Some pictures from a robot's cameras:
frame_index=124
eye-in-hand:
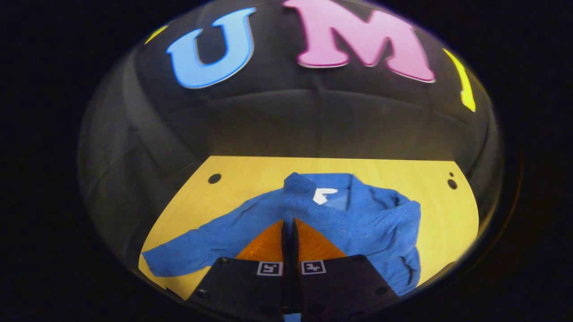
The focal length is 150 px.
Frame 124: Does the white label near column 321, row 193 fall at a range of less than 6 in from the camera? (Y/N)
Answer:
N
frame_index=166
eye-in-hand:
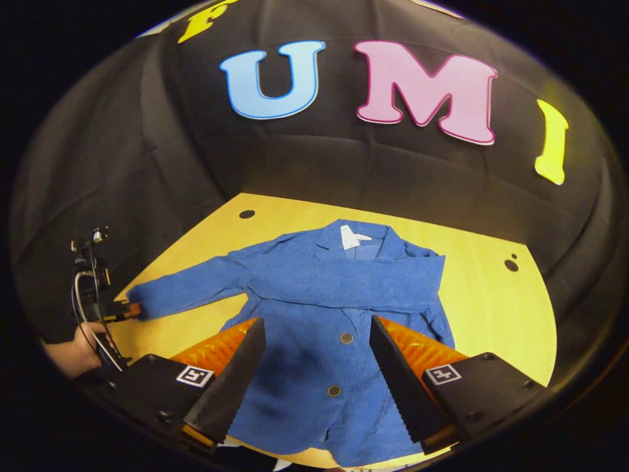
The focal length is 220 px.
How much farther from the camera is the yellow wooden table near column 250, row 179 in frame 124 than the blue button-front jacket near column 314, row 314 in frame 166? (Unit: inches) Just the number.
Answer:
3.7
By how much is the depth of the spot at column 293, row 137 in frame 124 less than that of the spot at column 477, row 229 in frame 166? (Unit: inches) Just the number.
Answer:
3.8
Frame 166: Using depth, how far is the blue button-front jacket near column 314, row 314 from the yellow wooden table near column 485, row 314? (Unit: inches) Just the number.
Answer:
14.7
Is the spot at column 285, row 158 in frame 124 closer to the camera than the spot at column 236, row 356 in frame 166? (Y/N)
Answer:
N
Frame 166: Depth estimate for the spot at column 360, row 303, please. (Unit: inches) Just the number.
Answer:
14.6
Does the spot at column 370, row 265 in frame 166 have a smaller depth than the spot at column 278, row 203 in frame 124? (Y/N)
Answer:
N
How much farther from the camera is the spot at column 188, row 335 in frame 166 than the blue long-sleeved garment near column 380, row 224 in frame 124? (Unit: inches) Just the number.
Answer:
3.3
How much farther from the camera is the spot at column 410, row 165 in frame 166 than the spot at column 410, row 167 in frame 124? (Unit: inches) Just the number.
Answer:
5.9
